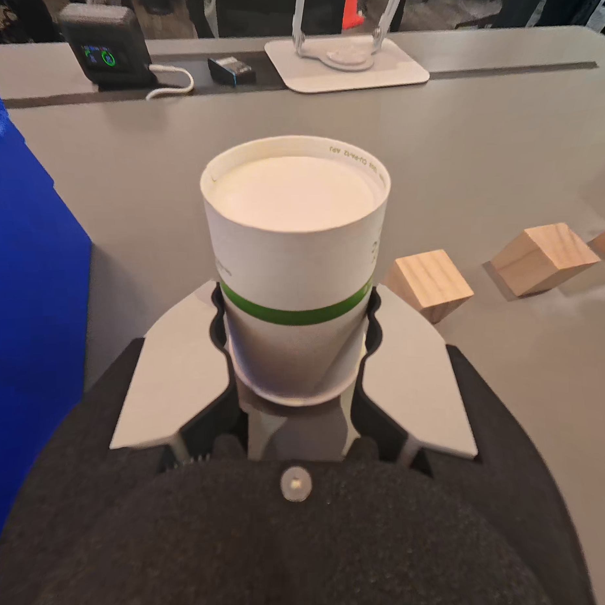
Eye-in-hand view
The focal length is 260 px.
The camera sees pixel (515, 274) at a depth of 21.5 cm.
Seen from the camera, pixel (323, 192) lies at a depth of 8.8 cm.
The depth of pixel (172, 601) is 3.6 cm.
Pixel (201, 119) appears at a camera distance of 31.0 cm.
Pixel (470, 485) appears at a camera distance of 5.3 cm.
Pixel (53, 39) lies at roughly 154.2 cm from the camera.
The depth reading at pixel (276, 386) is 13.6 cm.
